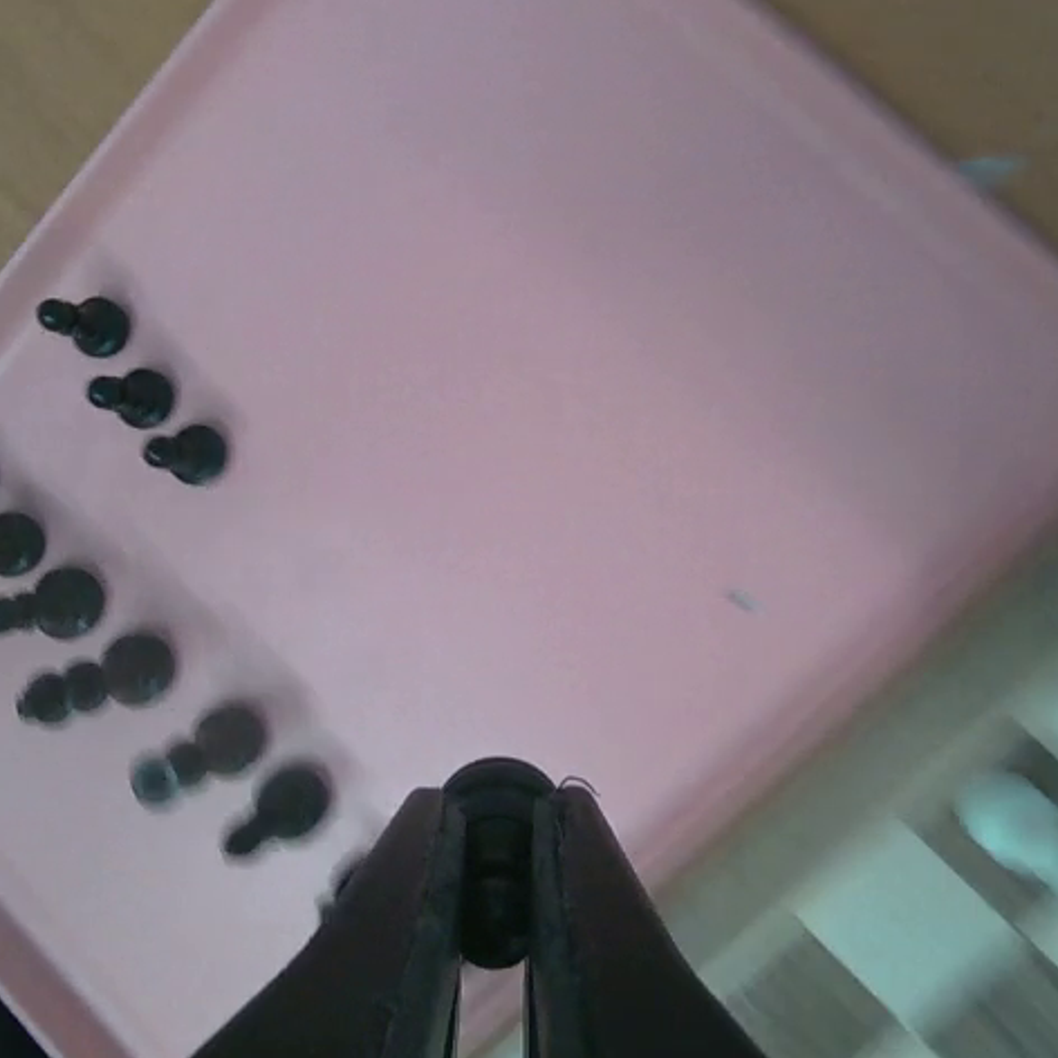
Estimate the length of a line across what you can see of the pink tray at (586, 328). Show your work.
Real size ≈ 22.1 cm
Edge pixels: (95, 160), (716, 829)
Size in the image = √((716 − 95)² + (829 − 160)²) = 913 px
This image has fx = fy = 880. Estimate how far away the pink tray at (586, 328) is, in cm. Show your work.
Depth = focal length × real size ÷ size in the image = 880 × 22.1 ÷ 913 = 21.3 cm
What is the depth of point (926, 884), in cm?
17.6
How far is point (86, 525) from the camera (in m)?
0.23
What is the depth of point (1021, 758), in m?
0.17
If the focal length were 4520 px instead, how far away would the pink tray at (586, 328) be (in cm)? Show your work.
Depth = focal length × real size ÷ size in the image = 4520 × 22.1 ÷ 913 = 109.4 cm
